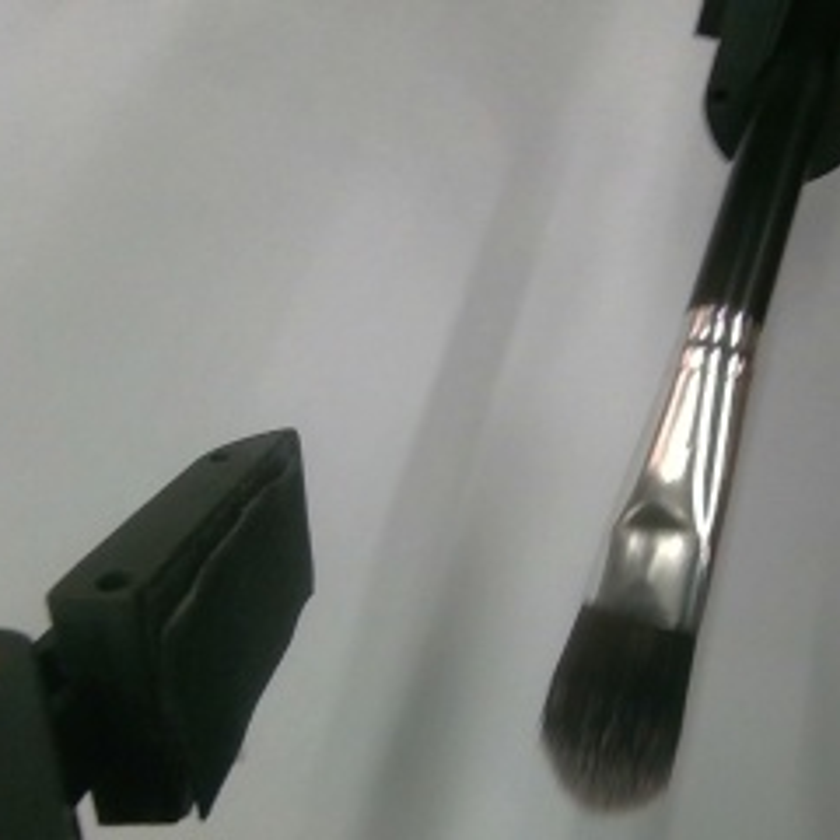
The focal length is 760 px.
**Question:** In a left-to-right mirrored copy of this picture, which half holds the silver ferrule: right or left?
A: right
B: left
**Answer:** B: left

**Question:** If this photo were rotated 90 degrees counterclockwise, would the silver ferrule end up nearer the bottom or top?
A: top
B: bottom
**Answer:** A: top

